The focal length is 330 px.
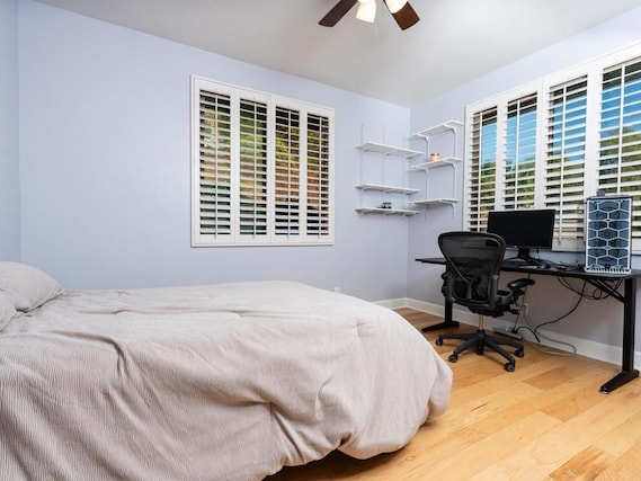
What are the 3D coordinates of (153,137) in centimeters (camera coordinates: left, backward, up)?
(149, -292, 91)

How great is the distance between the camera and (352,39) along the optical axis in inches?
115

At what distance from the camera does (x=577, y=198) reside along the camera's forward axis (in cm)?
282

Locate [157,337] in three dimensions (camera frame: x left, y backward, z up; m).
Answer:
(0.57, -1.13, -0.34)

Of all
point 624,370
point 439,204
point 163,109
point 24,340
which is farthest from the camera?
point 439,204

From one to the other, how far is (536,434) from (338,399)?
3.72ft

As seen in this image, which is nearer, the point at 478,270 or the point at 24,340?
the point at 24,340

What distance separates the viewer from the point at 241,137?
3313 mm

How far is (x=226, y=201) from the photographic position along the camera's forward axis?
10.6 feet

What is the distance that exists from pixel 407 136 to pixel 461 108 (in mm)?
783

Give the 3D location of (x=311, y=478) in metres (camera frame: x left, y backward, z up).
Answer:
(0.04, -1.36, -0.98)

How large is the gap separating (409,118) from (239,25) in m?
2.55

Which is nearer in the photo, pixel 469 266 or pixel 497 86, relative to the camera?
pixel 469 266

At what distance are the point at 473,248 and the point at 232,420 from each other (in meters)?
2.10

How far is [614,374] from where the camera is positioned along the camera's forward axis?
2398mm

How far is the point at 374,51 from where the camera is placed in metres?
3.10

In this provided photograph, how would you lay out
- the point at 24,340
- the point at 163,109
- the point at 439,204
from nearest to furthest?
the point at 24,340 < the point at 163,109 < the point at 439,204

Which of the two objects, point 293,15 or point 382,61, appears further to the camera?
point 382,61

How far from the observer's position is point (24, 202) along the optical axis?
8.07ft

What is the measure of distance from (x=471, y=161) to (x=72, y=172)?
383cm

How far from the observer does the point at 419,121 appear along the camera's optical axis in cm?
430

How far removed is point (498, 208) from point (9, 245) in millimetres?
4149

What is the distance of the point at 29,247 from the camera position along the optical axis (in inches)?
97.8
